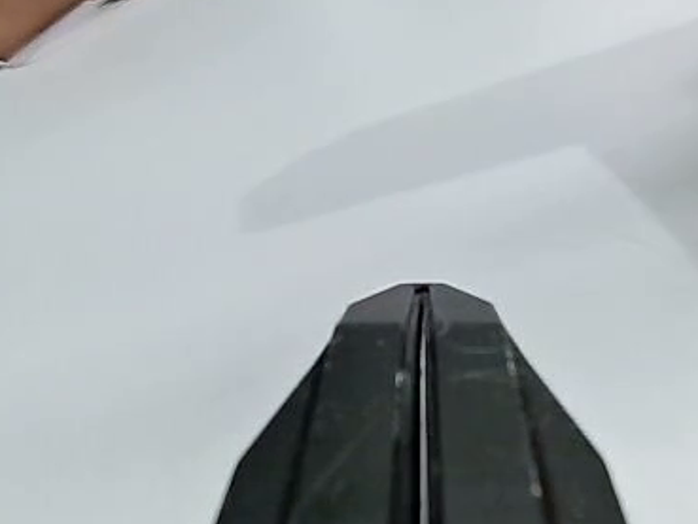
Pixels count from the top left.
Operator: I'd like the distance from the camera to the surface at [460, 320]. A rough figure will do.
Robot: ~0.08m
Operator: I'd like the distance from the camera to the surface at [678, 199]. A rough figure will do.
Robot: ~0.11m
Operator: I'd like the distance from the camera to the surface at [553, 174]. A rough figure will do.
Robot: ~0.13m
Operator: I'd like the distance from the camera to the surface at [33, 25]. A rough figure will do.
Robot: ~0.53m
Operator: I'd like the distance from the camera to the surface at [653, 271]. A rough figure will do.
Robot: ~0.10m
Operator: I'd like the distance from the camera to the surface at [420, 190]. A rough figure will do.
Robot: ~0.15m
